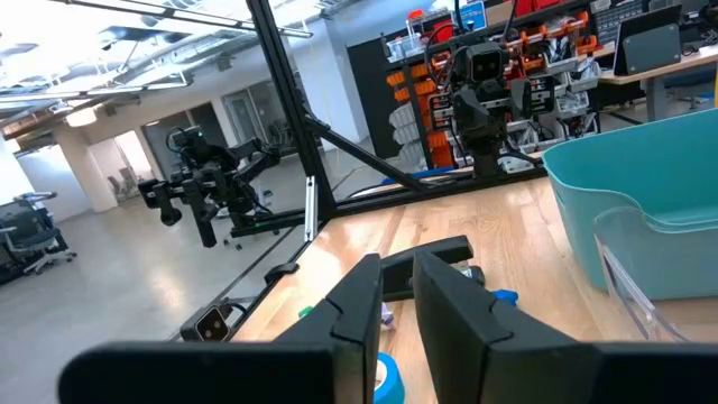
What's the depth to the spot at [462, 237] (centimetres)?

Close to 44.6 cm.

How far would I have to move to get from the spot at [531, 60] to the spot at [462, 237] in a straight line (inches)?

It comes to 80.0 in.

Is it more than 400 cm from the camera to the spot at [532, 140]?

no

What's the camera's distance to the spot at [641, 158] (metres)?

Looks like 0.434 m.

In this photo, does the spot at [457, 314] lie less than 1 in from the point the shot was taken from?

no

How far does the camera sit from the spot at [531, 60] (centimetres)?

207.1 cm.

